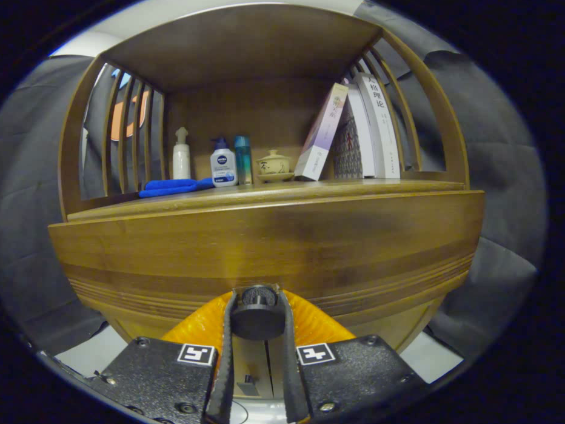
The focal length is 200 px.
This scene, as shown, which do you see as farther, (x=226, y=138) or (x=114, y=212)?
(x=226, y=138)

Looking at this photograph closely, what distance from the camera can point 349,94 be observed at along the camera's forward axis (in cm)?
31.2

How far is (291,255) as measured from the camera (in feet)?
0.462

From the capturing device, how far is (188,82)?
0.397 metres

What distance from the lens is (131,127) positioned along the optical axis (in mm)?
304

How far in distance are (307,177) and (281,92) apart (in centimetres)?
37.1

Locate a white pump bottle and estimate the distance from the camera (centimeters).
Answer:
(181, 156), 44.3 centimeters

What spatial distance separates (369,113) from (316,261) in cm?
34.5

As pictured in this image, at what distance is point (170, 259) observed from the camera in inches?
5.26

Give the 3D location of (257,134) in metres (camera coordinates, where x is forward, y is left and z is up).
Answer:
(0.498, 0.064, 0.246)

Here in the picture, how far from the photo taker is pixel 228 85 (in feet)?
1.494

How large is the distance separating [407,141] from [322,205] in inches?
11.05

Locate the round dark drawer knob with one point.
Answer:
[257, 320]

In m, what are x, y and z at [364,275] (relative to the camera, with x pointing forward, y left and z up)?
(0.150, -0.072, -0.062)

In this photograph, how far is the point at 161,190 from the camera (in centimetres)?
34.8

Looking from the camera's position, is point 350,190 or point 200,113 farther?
point 200,113

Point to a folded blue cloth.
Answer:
[173,187]

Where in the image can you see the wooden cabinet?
(73,141)

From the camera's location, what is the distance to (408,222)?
0.474 feet

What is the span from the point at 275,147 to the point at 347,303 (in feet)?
1.538

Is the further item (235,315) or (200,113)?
(200,113)

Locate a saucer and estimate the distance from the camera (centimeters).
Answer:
[276, 178], 43.1 centimeters

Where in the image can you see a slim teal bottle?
(243,159)
